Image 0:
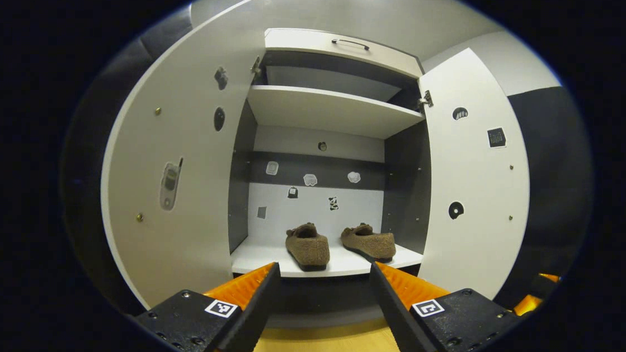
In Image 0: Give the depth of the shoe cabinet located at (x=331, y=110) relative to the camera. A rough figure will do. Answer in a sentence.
From the lens, the shoe cabinet located at (x=331, y=110) is about 460 mm away.
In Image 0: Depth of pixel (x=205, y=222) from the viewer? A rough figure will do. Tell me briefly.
In camera coordinates, pixel (x=205, y=222) has a depth of 204 mm.
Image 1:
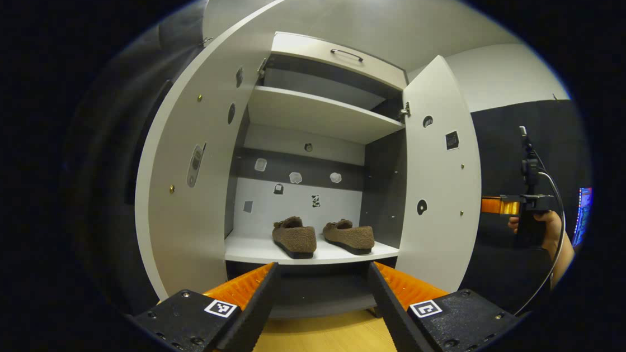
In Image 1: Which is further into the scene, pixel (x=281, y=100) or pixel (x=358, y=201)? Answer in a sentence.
Seen from the camera, of pixel (x=281, y=100) and pixel (x=358, y=201) the further one is pixel (x=358, y=201).
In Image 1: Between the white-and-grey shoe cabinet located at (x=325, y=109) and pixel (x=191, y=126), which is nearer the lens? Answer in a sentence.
The nearer to the camera, of pixel (x=191, y=126) and the white-and-grey shoe cabinet located at (x=325, y=109), is pixel (x=191, y=126).
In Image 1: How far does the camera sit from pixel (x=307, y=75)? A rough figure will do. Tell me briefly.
The camera's distance to pixel (x=307, y=75) comes out to 518 mm.
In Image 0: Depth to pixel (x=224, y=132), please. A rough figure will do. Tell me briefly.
Measured from the camera, pixel (x=224, y=132) is 259 mm away.
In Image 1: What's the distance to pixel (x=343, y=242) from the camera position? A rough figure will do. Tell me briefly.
Measured from the camera, pixel (x=343, y=242) is 439 mm away.
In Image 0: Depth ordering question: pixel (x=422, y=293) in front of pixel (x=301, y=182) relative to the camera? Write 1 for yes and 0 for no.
1
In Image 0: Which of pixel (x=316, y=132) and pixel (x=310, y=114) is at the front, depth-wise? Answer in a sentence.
Comparing pixel (x=316, y=132) with pixel (x=310, y=114), the nearer to the camera is pixel (x=310, y=114).
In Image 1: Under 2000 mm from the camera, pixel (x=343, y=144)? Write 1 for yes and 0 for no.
1
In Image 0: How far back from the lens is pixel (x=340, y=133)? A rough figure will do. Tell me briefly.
In camera coordinates, pixel (x=340, y=133) has a depth of 618 mm.
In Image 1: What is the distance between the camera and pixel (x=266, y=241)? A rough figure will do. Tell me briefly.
The distance between the lens and pixel (x=266, y=241) is 467 mm.
